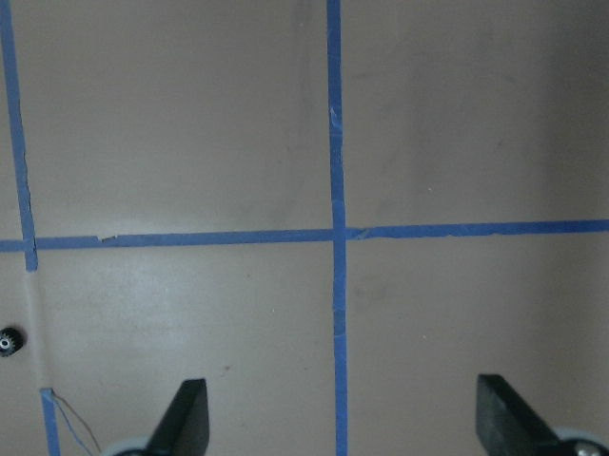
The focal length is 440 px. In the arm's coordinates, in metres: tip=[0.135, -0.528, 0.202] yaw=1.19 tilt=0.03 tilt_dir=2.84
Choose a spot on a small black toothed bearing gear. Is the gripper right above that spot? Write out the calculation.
Small black toothed bearing gear: pixel (11, 339)
Where the gripper would land: (322, 280)
Offset right in the image: about -0.254 m
Offset up in the image: about -0.043 m
Image right, in the arm's axes = (cos(yaw), sin(yaw)) = (cos(1.19), sin(1.19)) = (0.372, 0.928)
Image up, in the arm's axes = (-sin(yaw), cos(yaw)) = (-0.928, 0.372)
Move = offset right * image right + offset up * image up = -0.254 * (0.372, 0.928) + (-0.043) * (-0.928, 0.372) = (-0.055, -0.252) m
Goal = tip + move = (0.135, -0.528) + (-0.055, -0.252) = (0.080, -0.780) m
Distance to move = sqrt((-0.055)^2 + (-0.252)^2) = 0.258 m
Lined up (within 0.02 m)? 0.258 >= 0.02, so no
